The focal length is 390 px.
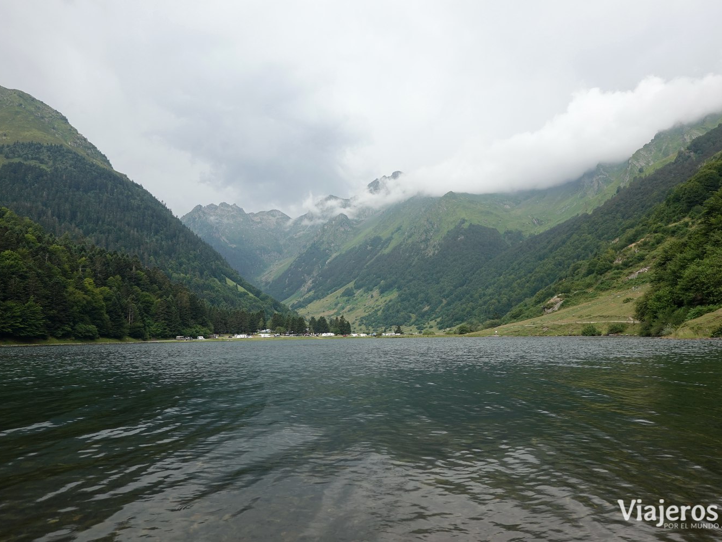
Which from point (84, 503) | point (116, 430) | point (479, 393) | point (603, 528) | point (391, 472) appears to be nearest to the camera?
point (603, 528)

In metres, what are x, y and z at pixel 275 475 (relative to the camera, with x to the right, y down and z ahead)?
(-3.93, 9.43, 17.95)

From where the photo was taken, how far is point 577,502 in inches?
547

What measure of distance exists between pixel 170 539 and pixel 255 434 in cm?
1345

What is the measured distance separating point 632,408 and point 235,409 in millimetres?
31127

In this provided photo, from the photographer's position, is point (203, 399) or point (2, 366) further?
point (2, 366)

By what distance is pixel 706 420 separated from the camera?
24006mm

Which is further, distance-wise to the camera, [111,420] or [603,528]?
[111,420]

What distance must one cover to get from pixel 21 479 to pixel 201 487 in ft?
27.5

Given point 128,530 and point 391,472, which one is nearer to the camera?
point 128,530

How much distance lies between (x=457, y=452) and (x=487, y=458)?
177 cm

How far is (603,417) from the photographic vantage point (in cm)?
2645

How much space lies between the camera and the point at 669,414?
25.9 m

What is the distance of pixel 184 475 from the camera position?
709 inches

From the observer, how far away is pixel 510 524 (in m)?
12.5

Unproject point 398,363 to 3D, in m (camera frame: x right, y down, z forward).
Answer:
(7.46, 18.40, 76.55)

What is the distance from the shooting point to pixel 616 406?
29.4 metres

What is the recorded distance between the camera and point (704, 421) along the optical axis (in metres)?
23.7

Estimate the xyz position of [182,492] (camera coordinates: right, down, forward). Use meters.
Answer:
(-7.27, 9.06, 15.94)

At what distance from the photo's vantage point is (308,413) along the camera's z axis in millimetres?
31773

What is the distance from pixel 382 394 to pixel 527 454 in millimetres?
21583

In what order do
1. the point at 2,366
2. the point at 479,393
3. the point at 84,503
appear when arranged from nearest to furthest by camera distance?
the point at 84,503, the point at 479,393, the point at 2,366

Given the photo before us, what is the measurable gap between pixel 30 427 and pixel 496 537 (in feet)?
102
